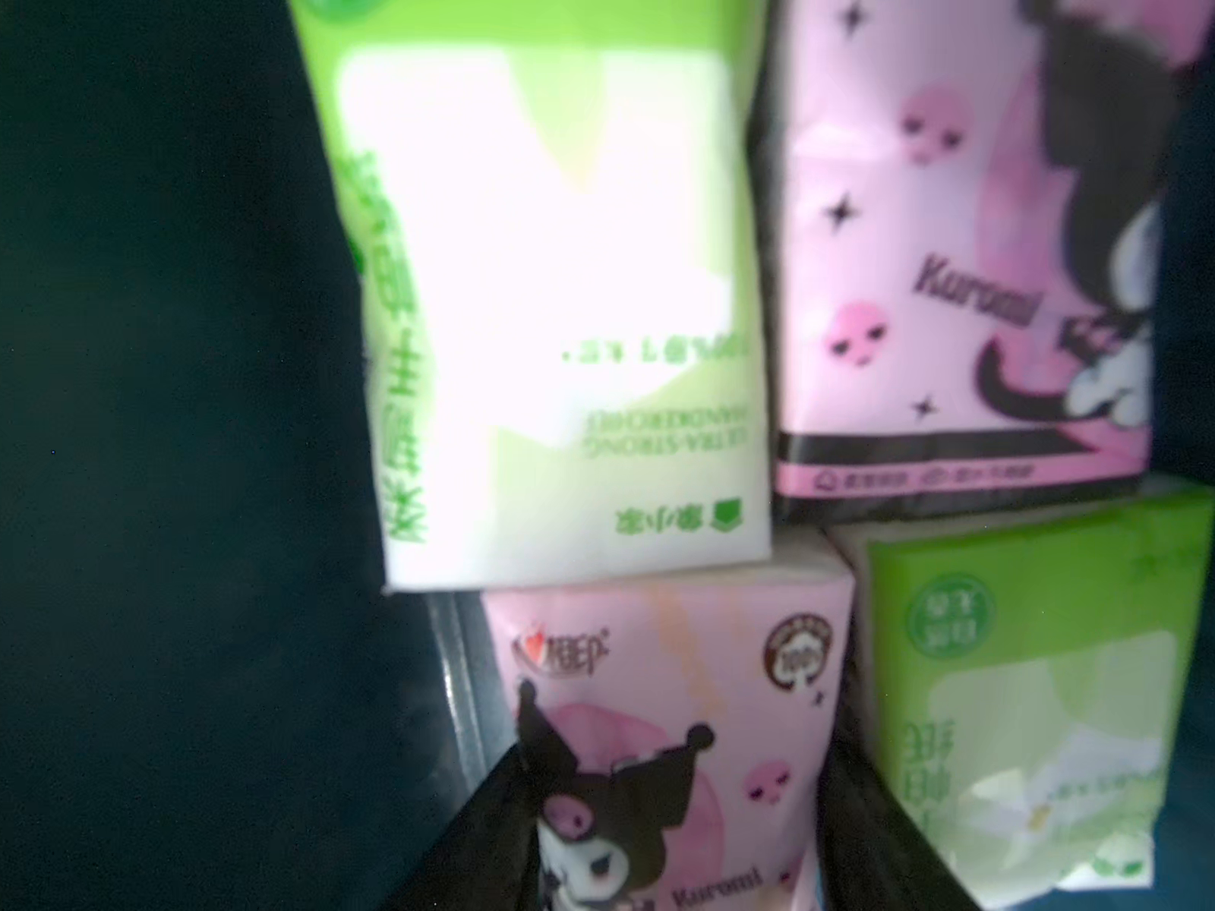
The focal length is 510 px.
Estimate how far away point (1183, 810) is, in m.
0.093
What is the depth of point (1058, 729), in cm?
7.6
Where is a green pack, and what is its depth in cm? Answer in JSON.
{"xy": [1028, 618], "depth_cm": 6.9}
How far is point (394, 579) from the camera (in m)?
0.063
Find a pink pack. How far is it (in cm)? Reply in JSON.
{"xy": [967, 127], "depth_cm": 5.4}
